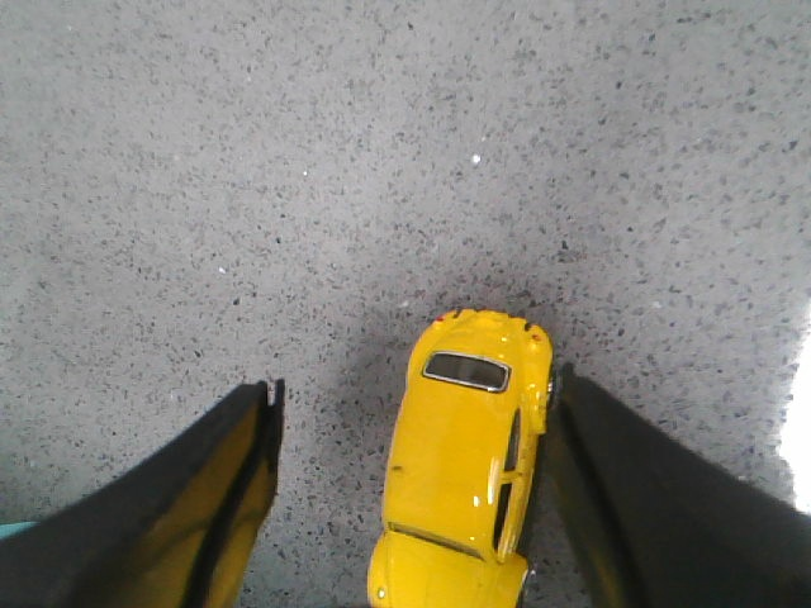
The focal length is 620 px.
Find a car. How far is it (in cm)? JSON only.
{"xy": [472, 418], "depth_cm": 18.0}
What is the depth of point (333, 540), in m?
0.23
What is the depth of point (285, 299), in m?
0.26
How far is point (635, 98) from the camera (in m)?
0.22
